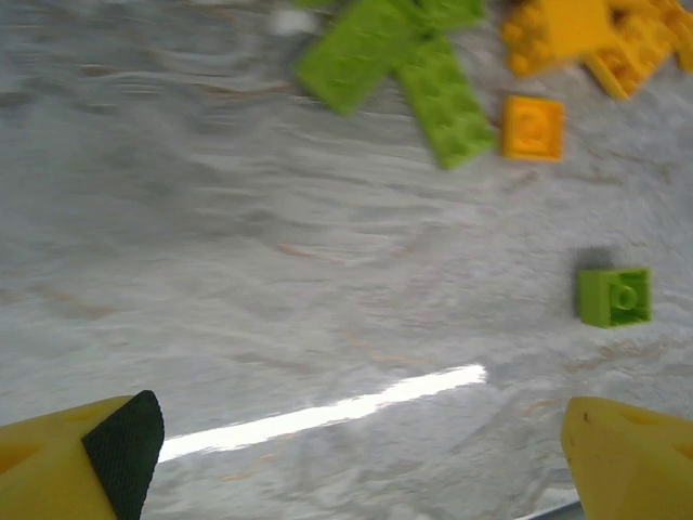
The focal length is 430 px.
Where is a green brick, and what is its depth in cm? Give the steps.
Position in the image: (374, 35)
Opposite edges: (337, 23), (387, 73)
Span in the image = √((387 − 337)² + (73 − 23)²) = 71 px
Real span ≈ 3.2 cm
Distance = focal length × real span / span in the image = 430 × 3.2 / 71 = 19.4 cm
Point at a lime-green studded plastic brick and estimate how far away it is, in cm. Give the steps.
Position in the image: (614, 297)
Opposite edges: (614, 270), (615, 327)
Span in the image = √((615 − 614)² + (327 − 270)²) = 57 px
Real span ≈ 3.2 cm
Distance = focal length × real span / span in the image = 430 × 3.2 / 57 = 24.1 cm
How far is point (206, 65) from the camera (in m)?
0.198
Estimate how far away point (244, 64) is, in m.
0.202
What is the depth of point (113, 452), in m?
0.077
